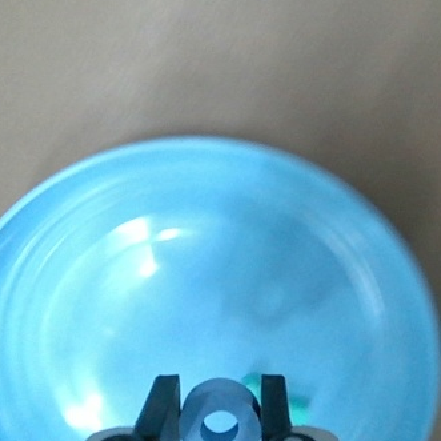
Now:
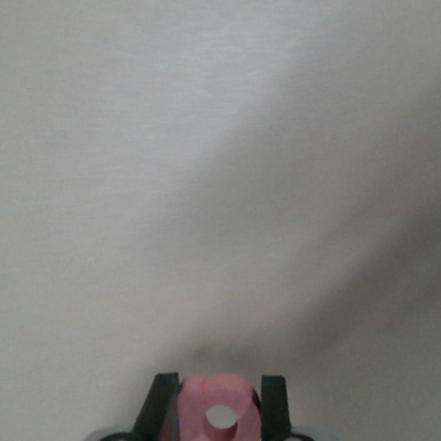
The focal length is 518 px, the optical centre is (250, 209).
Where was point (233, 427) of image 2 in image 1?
moved
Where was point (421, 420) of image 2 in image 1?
out of view
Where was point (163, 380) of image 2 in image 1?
on the gripper
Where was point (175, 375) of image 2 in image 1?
on the gripper
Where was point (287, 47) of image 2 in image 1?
out of view
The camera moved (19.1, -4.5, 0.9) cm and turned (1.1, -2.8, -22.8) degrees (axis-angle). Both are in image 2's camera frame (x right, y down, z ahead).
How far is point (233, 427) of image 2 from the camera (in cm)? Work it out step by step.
Match in image 1: it moved, so can't triangulate
Estimated depth ≈ 14.6 cm
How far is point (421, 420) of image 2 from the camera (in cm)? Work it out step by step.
Match in image 1: out of view, so can't triangulate
Estimated depth ≈ 18.4 cm
